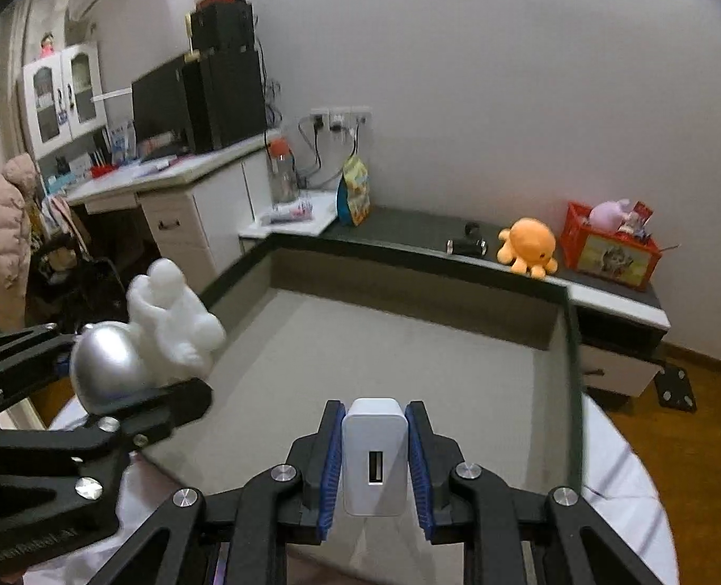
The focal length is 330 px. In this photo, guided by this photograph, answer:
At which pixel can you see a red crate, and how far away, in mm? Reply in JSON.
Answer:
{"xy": [612, 245], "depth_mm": 773}

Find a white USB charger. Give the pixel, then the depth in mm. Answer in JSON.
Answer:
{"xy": [374, 456], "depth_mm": 100}

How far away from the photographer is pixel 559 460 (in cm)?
13.8

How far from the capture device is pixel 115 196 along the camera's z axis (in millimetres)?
952

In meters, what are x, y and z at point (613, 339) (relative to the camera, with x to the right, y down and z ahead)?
(0.760, 0.116, 0.759)

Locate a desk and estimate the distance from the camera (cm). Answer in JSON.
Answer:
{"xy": [188, 190], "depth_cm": 83.5}

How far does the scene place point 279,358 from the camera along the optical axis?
0.25 metres

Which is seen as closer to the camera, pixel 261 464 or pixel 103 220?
pixel 261 464

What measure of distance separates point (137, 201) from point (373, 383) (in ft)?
3.71

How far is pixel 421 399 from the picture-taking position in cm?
21.4

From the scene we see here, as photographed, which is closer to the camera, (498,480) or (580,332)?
(498,480)

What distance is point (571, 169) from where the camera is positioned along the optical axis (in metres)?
0.88

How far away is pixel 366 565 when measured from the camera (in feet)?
0.42

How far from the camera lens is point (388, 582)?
0.12 metres

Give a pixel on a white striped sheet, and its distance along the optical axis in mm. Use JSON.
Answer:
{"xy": [621, 490], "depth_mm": 133}

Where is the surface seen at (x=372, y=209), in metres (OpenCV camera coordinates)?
(0.043, -0.324, 1.234)

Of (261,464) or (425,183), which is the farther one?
(425,183)

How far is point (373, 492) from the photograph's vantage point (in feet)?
0.32

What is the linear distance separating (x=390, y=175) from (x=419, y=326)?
101.4 centimetres

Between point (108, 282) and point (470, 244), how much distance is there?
1753 mm

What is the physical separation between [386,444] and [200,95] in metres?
1.16
